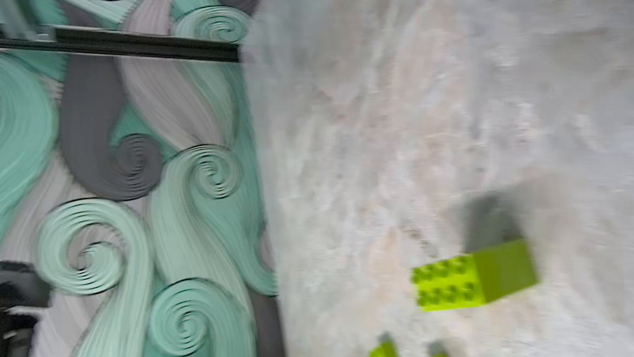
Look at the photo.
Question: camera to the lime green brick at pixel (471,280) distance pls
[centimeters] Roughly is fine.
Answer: 23 cm, roughly.

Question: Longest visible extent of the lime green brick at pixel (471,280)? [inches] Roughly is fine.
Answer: I'd put the lime green brick at pixel (471,280) at 3 in.

